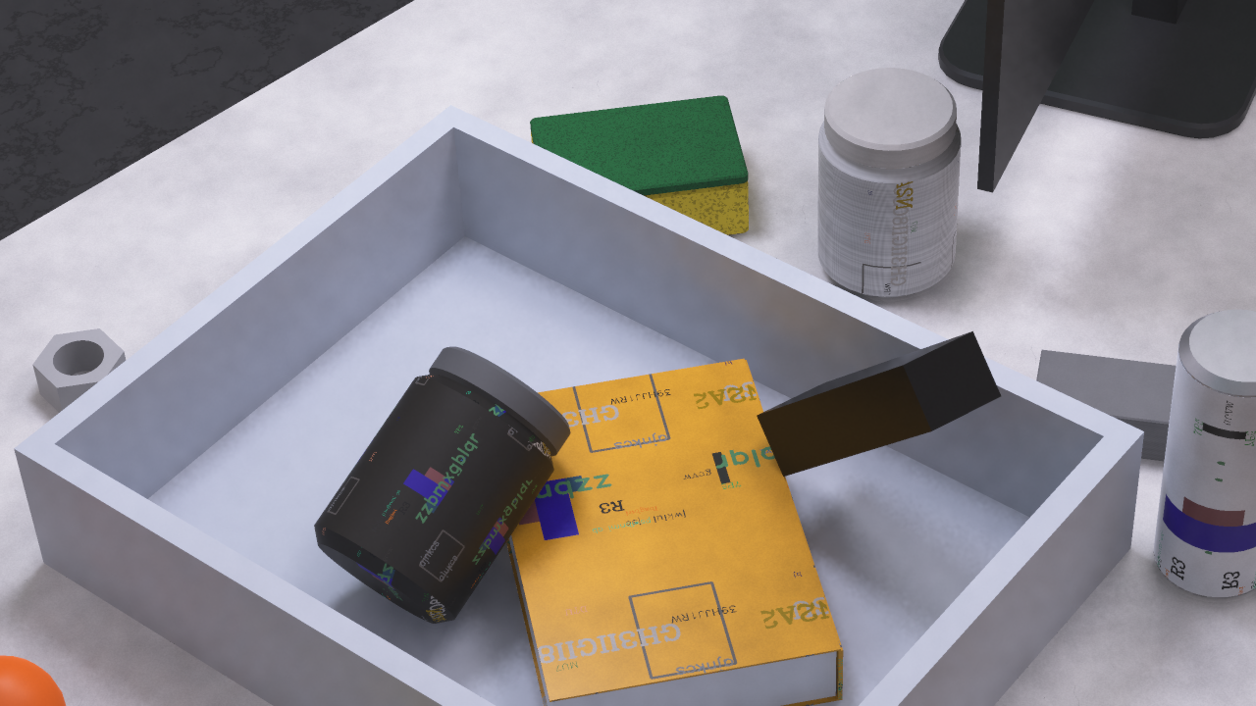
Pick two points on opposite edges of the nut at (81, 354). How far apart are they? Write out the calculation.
True size ≈ 4.2 cm
Endpoints: (38, 388), (106, 335)
Size in the image = √((106 - 38)² + (388 - 335)²) = 86 px
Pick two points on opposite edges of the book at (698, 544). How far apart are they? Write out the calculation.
True size ≈ 12.9 cm
Endpoints: (515, 575), (802, 527)
Size in the image = √((802 - 515)² + (575 - 527)²) = 291 px
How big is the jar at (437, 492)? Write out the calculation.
True size ≈ 11.3 cm
Endpoints: (373, 589), (515, 376)
Size in the image = √((515 - 373)² + (589 - 376)²) = 256 px
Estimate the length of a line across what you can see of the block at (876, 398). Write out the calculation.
True size ≈ 3.3 cm
Endpoints: (866, 369), (891, 442)
Size in the image = √((891 - 866)² + (442 - 369)²) = 77 px
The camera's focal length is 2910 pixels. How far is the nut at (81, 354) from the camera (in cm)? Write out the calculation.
Depth = focal length · true size / size in the image = 2910 · 4.2 / 86 = 142.1 cm
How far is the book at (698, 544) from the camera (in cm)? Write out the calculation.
Depth = focal length · true size / size in the image = 2910 · 12.9 / 291 = 129.0 cm
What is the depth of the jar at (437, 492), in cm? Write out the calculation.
Depth = focal length · true size / size in the image = 2910 · 11.3 / 256 = 128.4 cm
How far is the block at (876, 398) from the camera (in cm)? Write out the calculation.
Depth = focal length · true size / size in the image = 2910 · 3.3 / 77 = 124.7 cm
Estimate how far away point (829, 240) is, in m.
1.444
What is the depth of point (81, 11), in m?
2.967
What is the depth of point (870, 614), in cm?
129.8
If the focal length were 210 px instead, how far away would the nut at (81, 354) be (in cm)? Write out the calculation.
Depth = focal length · true size / size in the image = 210 · 4.2 / 86 = 10.3 cm
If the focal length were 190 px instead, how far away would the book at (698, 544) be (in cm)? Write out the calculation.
Depth = focal length · true size / size in the image = 190 · 12.9 / 291 = 8.4 cm
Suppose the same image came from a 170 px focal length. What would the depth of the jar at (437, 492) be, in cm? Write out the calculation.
Depth = focal length · true size / size in the image = 170 · 11.3 / 256 = 7.5 cm
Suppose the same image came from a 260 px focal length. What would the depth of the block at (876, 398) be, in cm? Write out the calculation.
Depth = focal length · true size / size in the image = 260 · 3.3 / 77 = 11.1 cm
